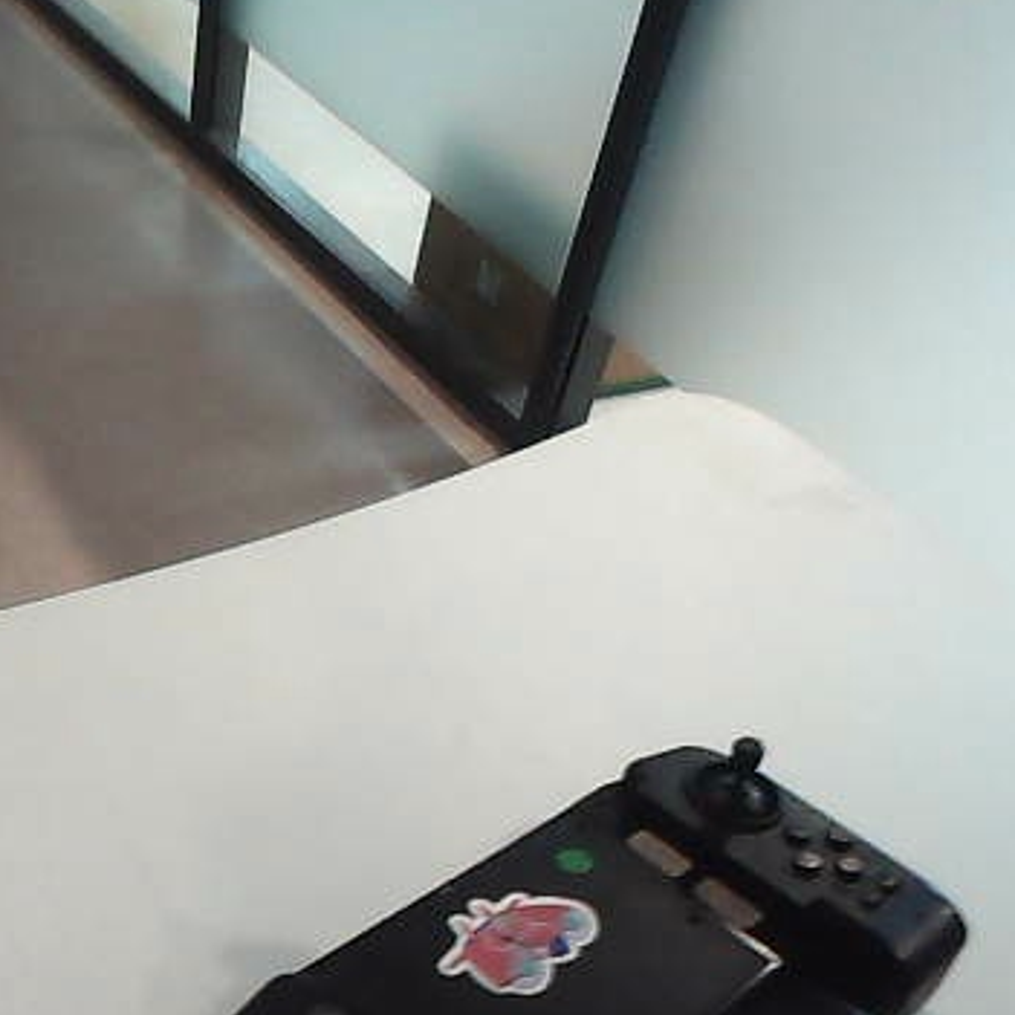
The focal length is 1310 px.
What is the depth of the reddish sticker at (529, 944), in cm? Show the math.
Actual size: about 3.8 cm
Opposite edges: (452, 944), (588, 944)
Size in the image = 588 - 452 = 136 px
Depth = focal length * actual size / size in the image = 1310 * 3.8 / 136 = 36.6 cm
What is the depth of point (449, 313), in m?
2.208
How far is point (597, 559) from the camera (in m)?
0.565
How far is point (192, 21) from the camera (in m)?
2.652
